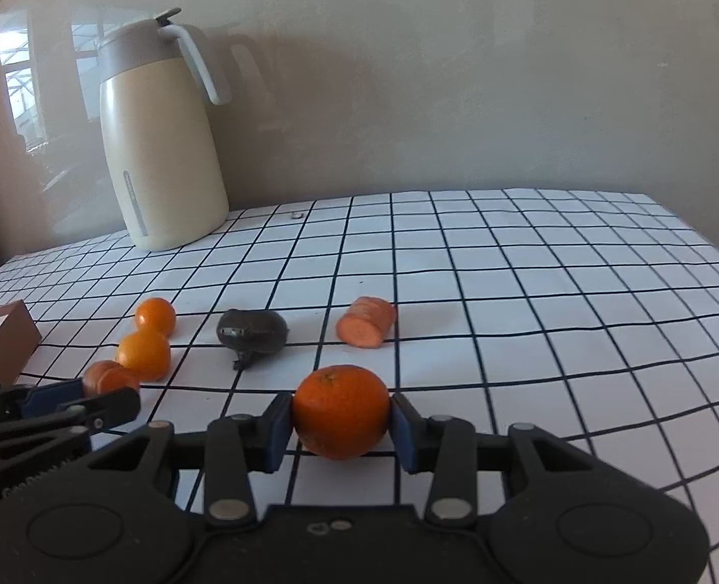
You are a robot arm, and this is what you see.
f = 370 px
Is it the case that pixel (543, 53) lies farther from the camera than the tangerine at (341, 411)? Yep.
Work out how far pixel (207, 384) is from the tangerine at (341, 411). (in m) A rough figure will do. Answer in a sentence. The Euclidean distance from pixel (207, 384) to the tangerine at (341, 411) measures 0.12 m.
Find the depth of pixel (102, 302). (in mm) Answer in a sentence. The camera is separated from pixel (102, 302) by 314 mm.
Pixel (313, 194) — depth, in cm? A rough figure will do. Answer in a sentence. The camera sees pixel (313, 194) at a depth of 48 cm.
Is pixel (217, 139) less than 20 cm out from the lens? Nope.
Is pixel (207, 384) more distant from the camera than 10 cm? Yep.
